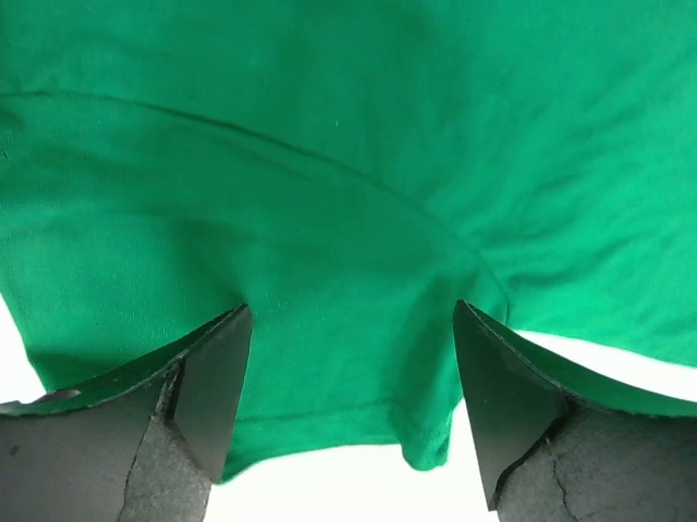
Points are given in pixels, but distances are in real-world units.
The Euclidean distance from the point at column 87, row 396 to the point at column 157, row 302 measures 74 mm.
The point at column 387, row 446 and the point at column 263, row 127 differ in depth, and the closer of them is the point at column 263, row 127.
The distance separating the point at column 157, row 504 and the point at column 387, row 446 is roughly 146 mm.
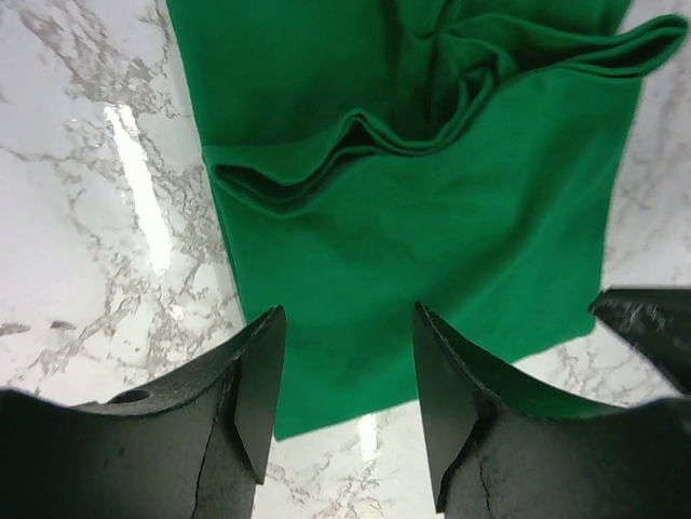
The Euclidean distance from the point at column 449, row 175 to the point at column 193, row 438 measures 146 mm.
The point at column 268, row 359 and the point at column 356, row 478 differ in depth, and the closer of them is the point at column 268, row 359.
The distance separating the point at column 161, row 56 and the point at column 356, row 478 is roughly 277 mm.
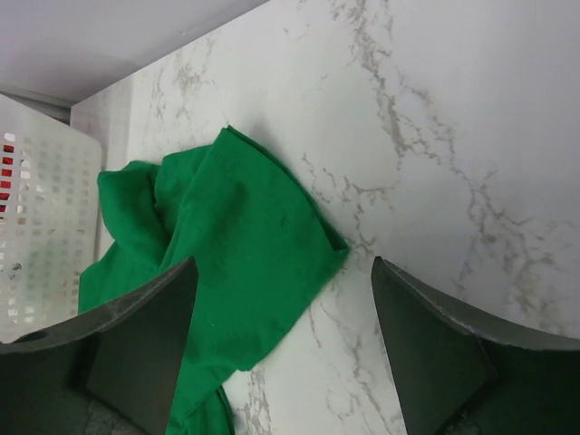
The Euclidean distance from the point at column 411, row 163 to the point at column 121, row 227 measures 198 mm.
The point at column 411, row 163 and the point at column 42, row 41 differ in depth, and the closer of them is the point at column 411, row 163.
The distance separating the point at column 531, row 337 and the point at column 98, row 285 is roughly 344 mm.
